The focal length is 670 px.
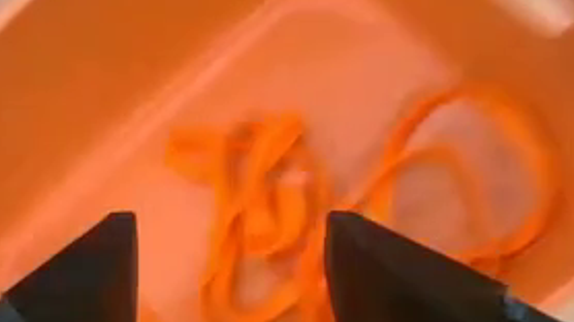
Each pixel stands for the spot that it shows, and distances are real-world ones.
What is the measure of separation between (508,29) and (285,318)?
10.9 centimetres

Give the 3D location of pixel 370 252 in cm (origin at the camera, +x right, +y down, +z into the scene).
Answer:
(1.1, 1.2, 9.2)

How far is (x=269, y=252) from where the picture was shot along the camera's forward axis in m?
0.22

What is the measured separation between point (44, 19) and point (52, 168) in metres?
0.07

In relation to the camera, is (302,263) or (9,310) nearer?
(9,310)

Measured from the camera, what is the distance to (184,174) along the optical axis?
23.2cm

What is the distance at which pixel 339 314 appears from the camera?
0.10 meters

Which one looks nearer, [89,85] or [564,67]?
[564,67]

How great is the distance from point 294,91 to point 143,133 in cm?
5.5

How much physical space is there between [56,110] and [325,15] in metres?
0.10

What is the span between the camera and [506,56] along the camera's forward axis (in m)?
0.20

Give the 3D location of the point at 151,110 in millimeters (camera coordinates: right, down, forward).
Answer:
(-49, -18, 236)

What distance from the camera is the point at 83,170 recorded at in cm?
23.5

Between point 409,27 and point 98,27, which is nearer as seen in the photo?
point 98,27

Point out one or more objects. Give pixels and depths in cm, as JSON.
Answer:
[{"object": "orange basket", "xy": [21, 131], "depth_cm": 20.3}]

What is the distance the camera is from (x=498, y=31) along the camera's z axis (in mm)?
194

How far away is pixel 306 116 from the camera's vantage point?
0.23 meters

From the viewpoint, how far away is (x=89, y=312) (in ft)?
0.23
